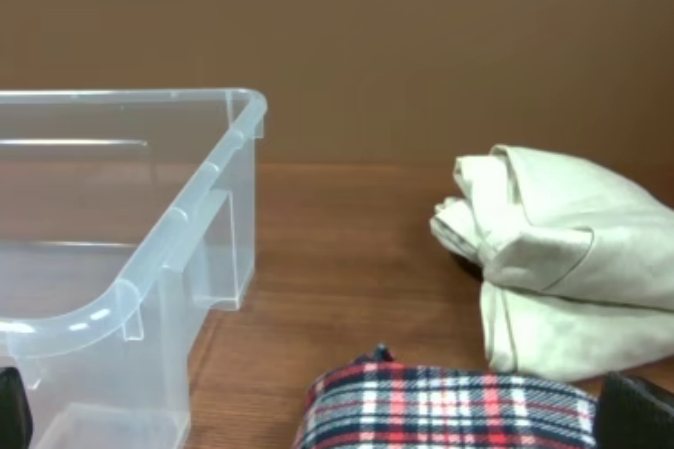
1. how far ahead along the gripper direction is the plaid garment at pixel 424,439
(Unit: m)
Approx. 0.10 m.
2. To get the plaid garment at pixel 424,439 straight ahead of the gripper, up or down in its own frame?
The gripper should go down.
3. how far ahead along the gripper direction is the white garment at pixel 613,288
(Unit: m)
Approx. 0.21 m.
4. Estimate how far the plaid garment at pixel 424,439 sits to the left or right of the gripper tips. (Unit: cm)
Probably 4 cm right.
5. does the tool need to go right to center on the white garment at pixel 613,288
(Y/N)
Y.
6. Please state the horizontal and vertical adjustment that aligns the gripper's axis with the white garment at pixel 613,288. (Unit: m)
Move 0.16 m right and 0.12 m down.
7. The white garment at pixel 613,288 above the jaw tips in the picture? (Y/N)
Y.
